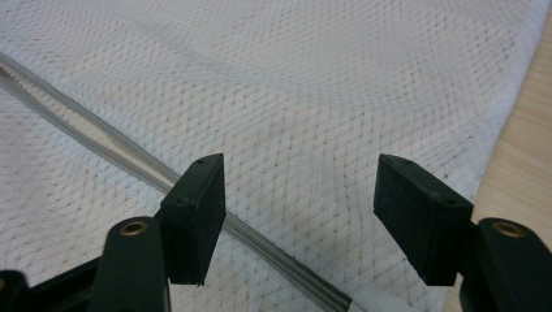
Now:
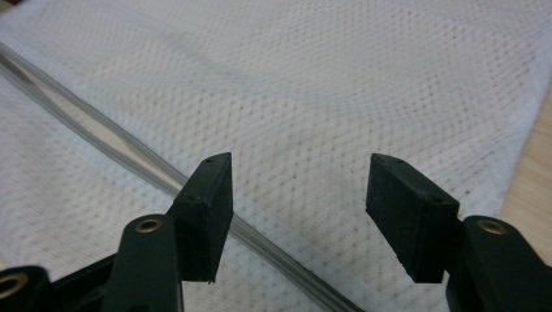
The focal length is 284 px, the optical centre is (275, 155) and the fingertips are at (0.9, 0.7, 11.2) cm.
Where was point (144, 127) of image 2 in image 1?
[126, 119]
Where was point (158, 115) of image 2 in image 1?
[140, 107]
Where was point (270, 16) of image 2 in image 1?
[253, 6]
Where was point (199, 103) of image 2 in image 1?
[181, 94]
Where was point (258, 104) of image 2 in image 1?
[240, 94]
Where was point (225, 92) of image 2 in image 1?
[207, 83]
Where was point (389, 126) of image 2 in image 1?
[371, 113]
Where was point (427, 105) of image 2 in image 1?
[409, 93]
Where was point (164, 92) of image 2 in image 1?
[146, 84]
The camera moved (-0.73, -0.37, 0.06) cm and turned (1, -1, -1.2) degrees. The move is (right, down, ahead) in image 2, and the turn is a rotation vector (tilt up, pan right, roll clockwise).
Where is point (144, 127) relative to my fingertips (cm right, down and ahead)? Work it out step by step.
In image 1: (126, 119)
Lens distortion: small
Corrected for the turn = (126, 119) rotated by (-1, 1, 1.2) degrees = (133, 121)
Shift in x = 133 - 144 = -11 px
Pixels from centre = 133 - 275 = -142 px
Depth = (focal length * move right - pixels from centre * move ahead) / shift = (284 * (-0.73) - (-142) * 0.06) / (-11) = (-207.32 - (-8.52)) / (-11) = -198.8 / (-11) = 18.1 cm
Right of the camera = (x - centre x) * depth / focal length = (144 - 275) * 18.1 / 284 = -8.3 cm
Down from the camera = (y - centre y) * depth / focal length = (127 - 155) * 18.1 / 284 = -1.8 cm
Offset = (right, down, depth) - fingertips = (-8.3, -1.8, 18.1) - (0.9, 0.7, 11.2) = (-9.2, -2.5, 6.9) cm
Would closing now pinch that exact spot? no
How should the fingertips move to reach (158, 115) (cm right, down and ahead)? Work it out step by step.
In image 1: (140, 107)
Lens distortion: small
Corrected for the turn = (140, 107) rotated by (-1, 1, 1.2) degrees = (147, 110)
Shift in x = 147 - 158 = -11 px
Pixels from centre = 147 - 275 = -128 px
Depth = (focal length * move right - pixels from centre * move ahead) / shift = (284 * (-0.73) - (-128) * 0.06) / (-11) = (-207.32 - (-7.68)) / (-11) = -199.64 / (-11) = 18.1 cm
Right of the camera = (x - centre x) * depth / focal length = (158 - 275) * 18.1 / 284 = -7.5 cm
Down from the camera = (y - centre y) * depth / focal length = (115 - 155) * 18.1 / 284 = -2.5 cm
Offset = (right, down, depth) - fingertips = (-7.5, -2.5, 18.1) - (0.9, 0.7, 11.2) = (-8.4, -3.2, 6.9) cm
Would closing now pinch that exact spot? no
